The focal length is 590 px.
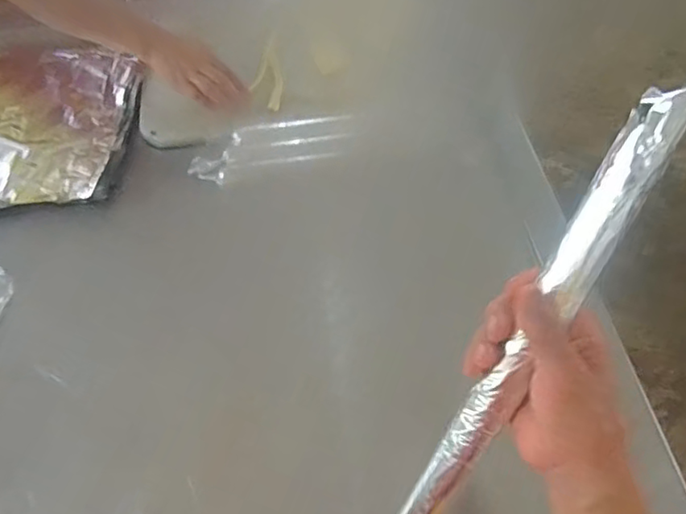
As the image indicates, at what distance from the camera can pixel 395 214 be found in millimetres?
823

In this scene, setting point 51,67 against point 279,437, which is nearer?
point 279,437

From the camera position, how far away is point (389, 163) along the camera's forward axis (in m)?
0.824

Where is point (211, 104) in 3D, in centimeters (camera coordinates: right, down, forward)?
(-18.4, -21.6, 84.7)

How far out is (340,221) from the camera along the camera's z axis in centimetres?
81.6

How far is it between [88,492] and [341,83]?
2.005 ft

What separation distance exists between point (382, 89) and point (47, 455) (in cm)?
61.6

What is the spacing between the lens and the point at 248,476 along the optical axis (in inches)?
28.96

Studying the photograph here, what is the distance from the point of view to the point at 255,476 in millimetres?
740

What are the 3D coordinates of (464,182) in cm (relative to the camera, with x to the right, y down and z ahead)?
(17.1, -10.5, 81.9)

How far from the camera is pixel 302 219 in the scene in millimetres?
803

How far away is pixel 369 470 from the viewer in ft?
2.608

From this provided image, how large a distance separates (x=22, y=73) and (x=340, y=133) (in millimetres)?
522

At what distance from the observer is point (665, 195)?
1768mm

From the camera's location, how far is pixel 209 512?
2.282ft

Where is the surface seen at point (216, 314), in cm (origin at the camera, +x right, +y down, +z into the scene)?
(-15.8, 7.3, 76.0)

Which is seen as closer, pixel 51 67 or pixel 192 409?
pixel 192 409

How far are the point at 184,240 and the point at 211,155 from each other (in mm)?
131

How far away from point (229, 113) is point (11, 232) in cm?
32.0

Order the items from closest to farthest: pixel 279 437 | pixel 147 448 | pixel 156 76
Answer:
pixel 147 448
pixel 279 437
pixel 156 76

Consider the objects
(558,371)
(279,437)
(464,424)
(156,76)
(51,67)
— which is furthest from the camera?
(51,67)

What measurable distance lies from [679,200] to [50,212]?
1.692 meters
